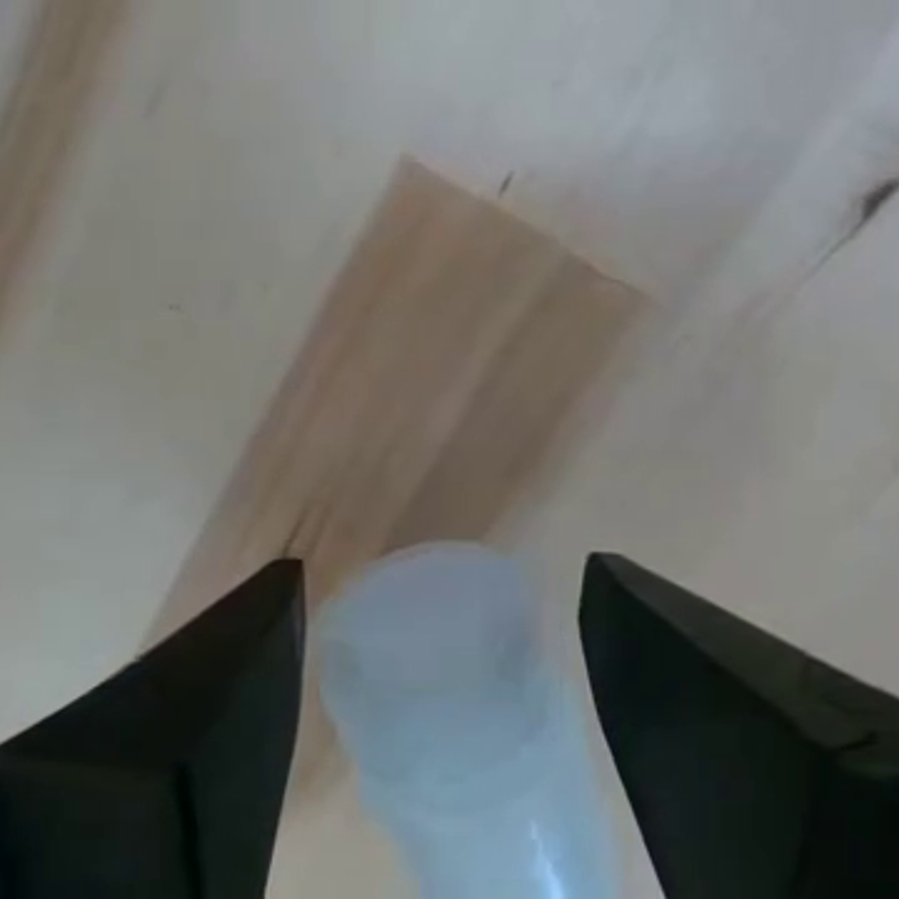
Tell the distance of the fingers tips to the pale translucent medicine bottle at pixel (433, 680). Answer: around 0.6 inches
